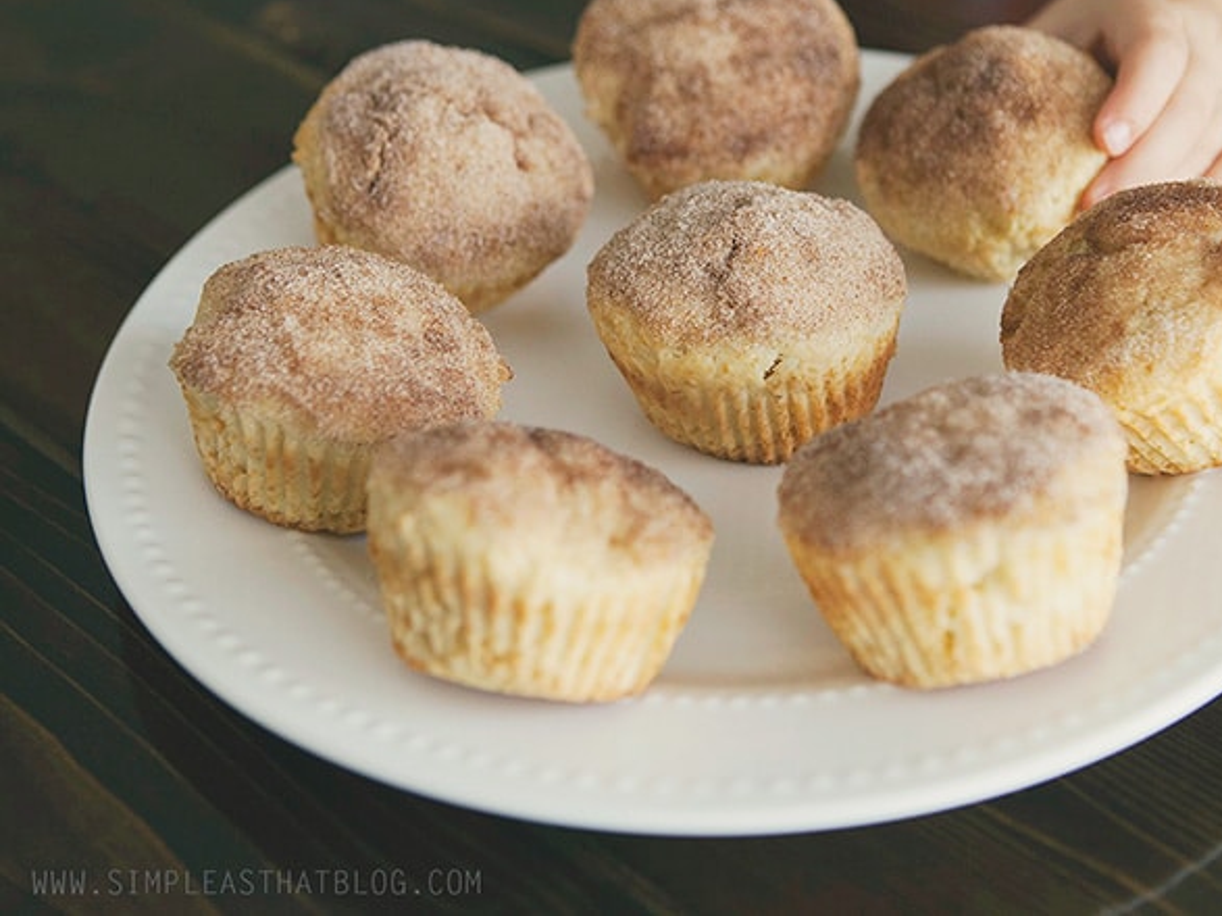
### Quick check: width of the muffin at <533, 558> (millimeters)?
Around 66 millimeters.

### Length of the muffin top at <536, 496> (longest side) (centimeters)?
Around 6.9 centimeters.

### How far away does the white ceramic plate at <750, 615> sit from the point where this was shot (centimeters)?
Around 55.1 centimeters.

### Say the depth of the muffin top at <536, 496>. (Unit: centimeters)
Around 50.0 centimeters.

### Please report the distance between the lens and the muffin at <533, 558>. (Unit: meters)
Around 0.495 meters.

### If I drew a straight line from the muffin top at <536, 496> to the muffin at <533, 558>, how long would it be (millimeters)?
Around 13 millimeters.

